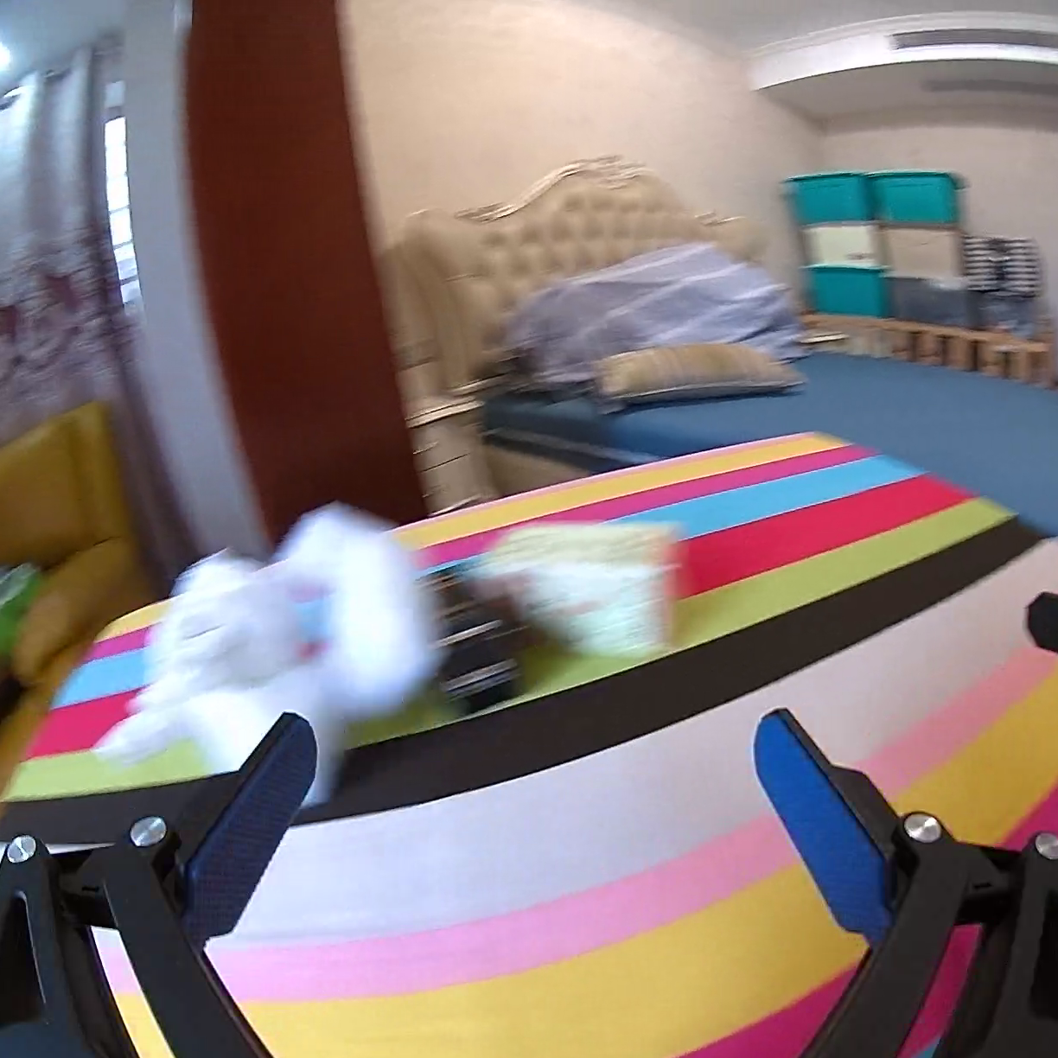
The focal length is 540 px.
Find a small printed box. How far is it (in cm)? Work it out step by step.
Location: (597, 587)
Edge pixels: (492, 588), (675, 590)
Apparent size = √((675 - 492)² + (590 - 588)²) = 183 px
Actual size ≈ 8.4 cm
Distance from the camera = focal length · actual size / apparent size = 540 · 8.4 / 183 = 24.8 cm
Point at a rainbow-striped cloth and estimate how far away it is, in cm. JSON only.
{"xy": [573, 919], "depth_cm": 13.3}
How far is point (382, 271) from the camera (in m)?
0.637
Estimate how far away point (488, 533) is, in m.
0.401
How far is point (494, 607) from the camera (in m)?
0.225
